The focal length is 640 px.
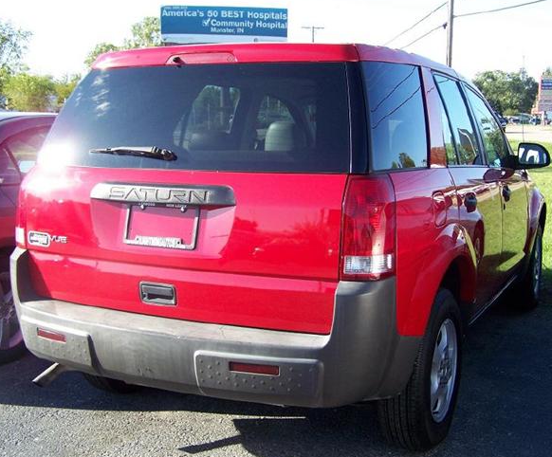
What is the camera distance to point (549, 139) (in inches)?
1611

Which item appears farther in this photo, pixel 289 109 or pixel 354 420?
pixel 354 420

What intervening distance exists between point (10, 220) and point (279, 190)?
252 cm

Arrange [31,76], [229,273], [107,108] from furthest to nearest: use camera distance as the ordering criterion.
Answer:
1. [31,76]
2. [107,108]
3. [229,273]

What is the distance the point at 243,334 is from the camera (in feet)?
8.79

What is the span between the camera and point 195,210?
2.76m

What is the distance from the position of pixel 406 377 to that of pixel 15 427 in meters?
2.21

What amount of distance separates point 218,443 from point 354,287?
4.51 feet

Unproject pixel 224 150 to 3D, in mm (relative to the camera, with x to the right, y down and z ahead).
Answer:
(-233, -353, 2908)

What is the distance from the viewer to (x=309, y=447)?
3318 millimetres

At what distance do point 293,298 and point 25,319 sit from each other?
1.40 m

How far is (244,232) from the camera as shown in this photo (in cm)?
267

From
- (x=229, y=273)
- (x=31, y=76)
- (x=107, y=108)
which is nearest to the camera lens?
(x=229, y=273)

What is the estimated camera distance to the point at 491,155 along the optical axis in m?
4.65

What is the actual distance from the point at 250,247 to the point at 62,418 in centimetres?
182

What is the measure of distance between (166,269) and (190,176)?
16.6 inches

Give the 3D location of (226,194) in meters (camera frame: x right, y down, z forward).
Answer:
(-0.21, -0.14, 2.71)

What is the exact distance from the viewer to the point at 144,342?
2.77m

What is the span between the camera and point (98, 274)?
2.97 metres

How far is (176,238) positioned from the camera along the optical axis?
277 centimetres

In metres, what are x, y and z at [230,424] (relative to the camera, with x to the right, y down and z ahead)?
(-0.26, 1.09, 3.58)

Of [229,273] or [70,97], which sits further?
[70,97]

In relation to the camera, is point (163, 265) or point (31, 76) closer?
point (163, 265)
